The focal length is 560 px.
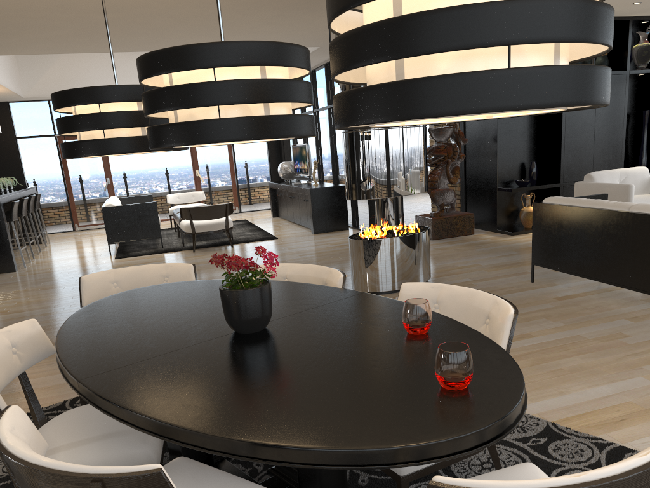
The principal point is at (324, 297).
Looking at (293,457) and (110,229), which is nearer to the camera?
(293,457)

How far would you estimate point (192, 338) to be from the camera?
1.97 m

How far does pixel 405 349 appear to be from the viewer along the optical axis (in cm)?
171

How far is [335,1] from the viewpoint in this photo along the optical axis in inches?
40.0

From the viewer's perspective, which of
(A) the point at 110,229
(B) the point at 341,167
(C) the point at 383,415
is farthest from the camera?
(B) the point at 341,167

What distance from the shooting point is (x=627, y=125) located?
829 centimetres

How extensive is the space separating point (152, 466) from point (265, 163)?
1273 centimetres

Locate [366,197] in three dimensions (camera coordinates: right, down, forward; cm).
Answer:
(37, -89, 501)

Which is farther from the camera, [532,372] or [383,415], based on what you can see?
[532,372]

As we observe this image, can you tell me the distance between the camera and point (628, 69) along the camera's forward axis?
7654 millimetres

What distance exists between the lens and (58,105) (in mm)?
2258

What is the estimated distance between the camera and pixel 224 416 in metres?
1.37

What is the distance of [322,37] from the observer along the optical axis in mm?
7287

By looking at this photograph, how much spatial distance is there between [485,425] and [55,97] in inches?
81.6

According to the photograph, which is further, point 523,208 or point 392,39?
point 523,208

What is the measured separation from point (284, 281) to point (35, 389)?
206 cm

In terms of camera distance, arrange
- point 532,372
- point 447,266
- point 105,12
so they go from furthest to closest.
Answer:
point 447,266 → point 532,372 → point 105,12

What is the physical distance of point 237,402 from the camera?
144 cm

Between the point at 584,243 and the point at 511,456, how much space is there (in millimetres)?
2714

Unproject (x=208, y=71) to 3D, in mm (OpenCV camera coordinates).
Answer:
(-330, -641, 1588)

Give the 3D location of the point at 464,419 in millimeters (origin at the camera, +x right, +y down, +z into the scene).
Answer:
(315, 274, 1261)

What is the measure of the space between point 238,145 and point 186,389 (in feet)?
40.0

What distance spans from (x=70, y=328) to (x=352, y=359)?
122 centimetres
